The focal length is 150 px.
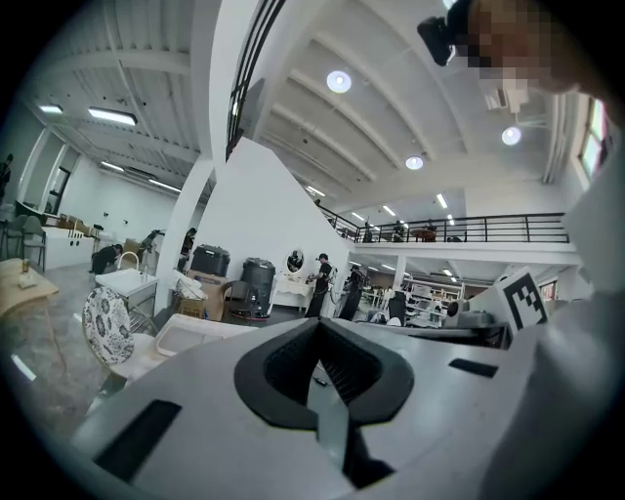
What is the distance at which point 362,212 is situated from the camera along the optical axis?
860.5 centimetres

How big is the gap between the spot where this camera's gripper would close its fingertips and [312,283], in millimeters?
3494

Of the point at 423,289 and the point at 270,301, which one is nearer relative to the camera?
the point at 270,301

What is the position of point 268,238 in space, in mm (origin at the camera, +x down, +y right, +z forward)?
(-210, -1026, 3160)

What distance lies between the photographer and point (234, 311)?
2.206m

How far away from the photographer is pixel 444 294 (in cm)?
337.9

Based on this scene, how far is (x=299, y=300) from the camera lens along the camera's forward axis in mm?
3561

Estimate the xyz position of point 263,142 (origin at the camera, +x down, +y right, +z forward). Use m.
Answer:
(-4.869, -2.353, 5.696)

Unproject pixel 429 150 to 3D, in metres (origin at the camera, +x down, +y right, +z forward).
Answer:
(-3.480, 4.081, 3.892)

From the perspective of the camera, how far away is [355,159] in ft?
19.263

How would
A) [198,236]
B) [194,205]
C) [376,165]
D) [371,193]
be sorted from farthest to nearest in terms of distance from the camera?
1. [371,193]
2. [376,165]
3. [198,236]
4. [194,205]

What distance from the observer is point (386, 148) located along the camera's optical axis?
472.5 centimetres

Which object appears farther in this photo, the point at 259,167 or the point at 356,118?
the point at 356,118

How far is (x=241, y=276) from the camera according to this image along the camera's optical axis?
236.0 cm

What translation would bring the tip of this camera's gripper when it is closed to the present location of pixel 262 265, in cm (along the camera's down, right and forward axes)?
(23.2, -89.2, 229.0)

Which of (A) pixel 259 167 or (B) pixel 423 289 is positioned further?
(B) pixel 423 289

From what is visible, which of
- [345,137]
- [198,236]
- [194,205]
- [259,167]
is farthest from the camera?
[345,137]

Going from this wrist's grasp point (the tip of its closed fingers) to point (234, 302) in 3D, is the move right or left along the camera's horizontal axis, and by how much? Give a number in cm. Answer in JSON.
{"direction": "left", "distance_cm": 116.5}

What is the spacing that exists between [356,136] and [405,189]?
2931mm

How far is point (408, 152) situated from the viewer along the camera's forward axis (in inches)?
183.02

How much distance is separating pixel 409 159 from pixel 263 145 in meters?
6.127

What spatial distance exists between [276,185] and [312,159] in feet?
13.503

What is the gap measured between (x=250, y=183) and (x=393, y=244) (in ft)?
16.122

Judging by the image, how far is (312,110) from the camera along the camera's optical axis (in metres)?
4.077

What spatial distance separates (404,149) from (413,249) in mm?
3907

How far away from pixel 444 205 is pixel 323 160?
20.549ft

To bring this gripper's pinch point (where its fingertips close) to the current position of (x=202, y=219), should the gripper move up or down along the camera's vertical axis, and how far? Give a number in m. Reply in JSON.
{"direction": "up", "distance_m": 0.619}
